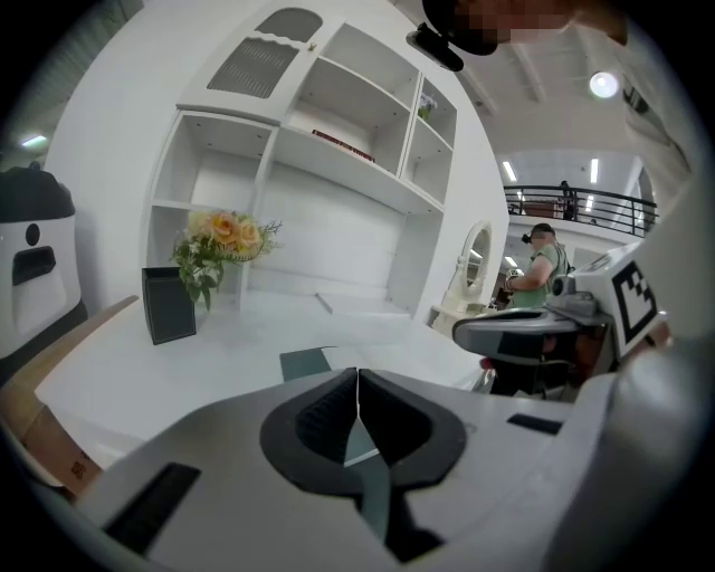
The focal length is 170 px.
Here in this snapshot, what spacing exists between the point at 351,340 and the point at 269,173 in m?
0.625

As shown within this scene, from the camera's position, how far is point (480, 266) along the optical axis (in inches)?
60.07

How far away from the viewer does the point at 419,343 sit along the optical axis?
508mm

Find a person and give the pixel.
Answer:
(539, 269)

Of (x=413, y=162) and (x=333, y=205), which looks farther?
(x=413, y=162)

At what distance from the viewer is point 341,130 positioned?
1.914 ft

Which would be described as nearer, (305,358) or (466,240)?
(305,358)

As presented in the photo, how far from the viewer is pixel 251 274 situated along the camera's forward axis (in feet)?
1.924

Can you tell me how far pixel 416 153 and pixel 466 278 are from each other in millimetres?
1078

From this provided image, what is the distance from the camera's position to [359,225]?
30.12 inches

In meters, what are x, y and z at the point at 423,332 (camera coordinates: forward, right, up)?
(0.621, 0.261, -0.179)

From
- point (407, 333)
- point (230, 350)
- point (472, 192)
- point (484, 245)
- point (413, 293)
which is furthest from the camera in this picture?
point (484, 245)

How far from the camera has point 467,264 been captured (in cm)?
127.8

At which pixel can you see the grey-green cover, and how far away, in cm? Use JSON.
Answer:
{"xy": [304, 361], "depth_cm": 29.6}

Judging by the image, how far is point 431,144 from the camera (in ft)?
2.007

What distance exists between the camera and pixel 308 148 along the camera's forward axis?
1.341 feet

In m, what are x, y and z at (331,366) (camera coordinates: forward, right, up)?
(0.291, -0.048, -0.148)

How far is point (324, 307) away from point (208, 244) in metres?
0.455

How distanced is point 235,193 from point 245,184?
4.9cm
